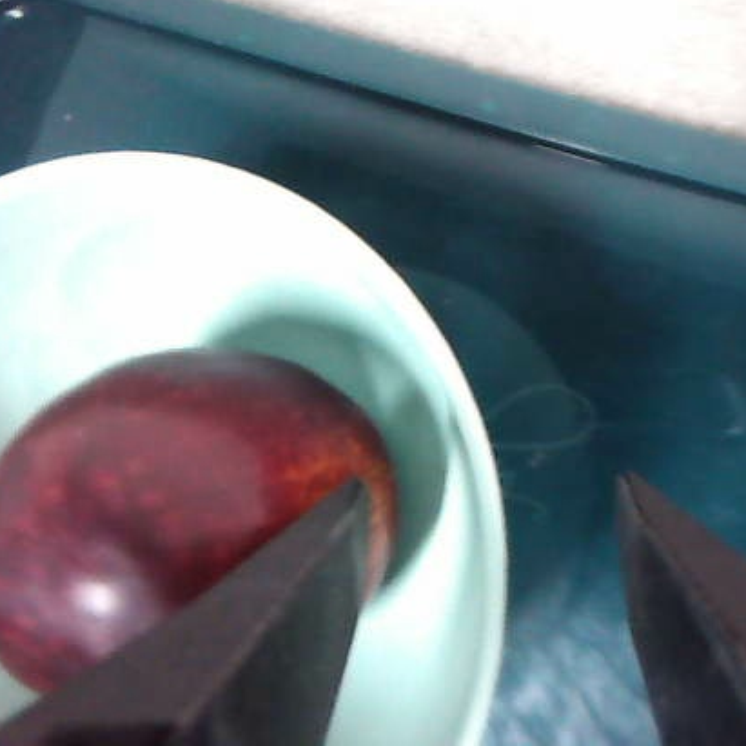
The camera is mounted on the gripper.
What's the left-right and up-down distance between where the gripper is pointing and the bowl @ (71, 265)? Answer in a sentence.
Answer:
Move 7.4 cm to the left and 2.7 cm up to align with the bowl.
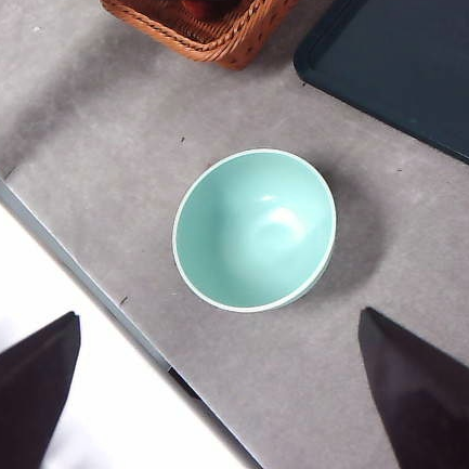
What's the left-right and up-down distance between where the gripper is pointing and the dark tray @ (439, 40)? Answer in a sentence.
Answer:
Move 17.7 cm to the right and 5.4 cm up to align with the dark tray.
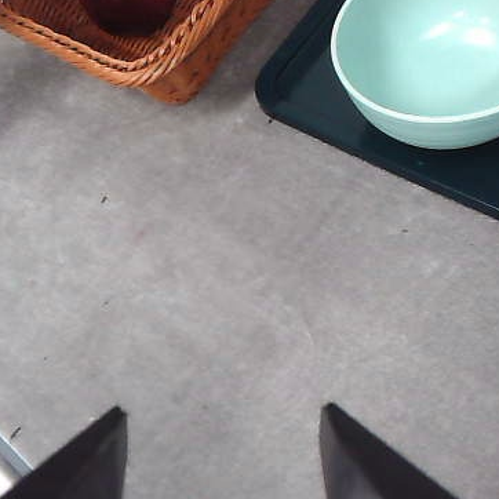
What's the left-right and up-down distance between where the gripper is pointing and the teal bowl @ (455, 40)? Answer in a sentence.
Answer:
Move 13.9 cm to the right and 6.9 cm up to align with the teal bowl.
